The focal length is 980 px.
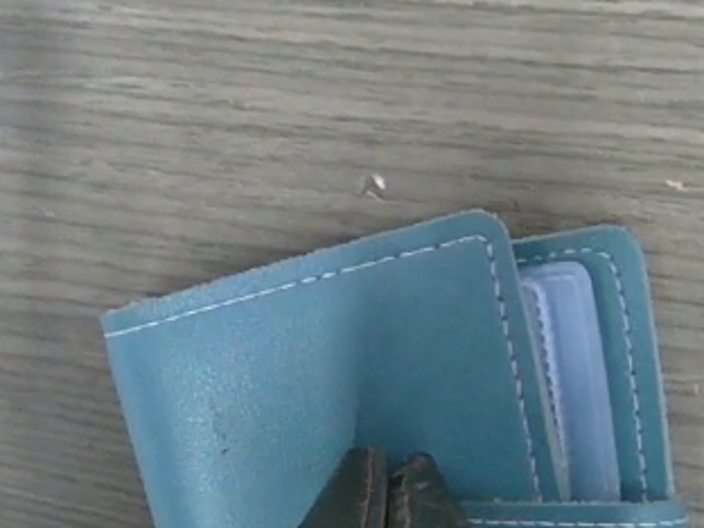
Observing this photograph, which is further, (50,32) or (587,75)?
(50,32)

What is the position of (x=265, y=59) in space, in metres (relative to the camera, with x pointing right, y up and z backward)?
(-0.013, 0.032, -0.157)

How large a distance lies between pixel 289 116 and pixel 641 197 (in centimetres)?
5.6

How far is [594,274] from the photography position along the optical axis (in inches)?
5.53

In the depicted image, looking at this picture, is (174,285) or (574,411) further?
(174,285)

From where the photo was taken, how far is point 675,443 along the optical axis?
0.144 m

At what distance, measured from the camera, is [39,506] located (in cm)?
18.5

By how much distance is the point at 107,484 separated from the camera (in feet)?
0.588

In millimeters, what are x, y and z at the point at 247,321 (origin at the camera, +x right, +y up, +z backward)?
(-16, -9, -148)

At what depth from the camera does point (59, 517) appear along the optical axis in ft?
0.603

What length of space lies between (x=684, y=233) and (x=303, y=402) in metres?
0.061

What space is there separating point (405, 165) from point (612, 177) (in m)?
0.031

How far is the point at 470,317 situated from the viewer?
0.140 metres

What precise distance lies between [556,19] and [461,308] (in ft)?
0.142

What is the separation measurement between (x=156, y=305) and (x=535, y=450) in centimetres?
6.1

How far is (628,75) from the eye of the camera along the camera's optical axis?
0.139 metres

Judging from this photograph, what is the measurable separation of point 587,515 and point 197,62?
9.3 centimetres

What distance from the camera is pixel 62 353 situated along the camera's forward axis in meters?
0.178

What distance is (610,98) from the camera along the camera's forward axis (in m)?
0.140

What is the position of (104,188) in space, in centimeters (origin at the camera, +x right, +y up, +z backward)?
(-4.2, 1.2, -17.0)

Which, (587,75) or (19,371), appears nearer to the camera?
(587,75)
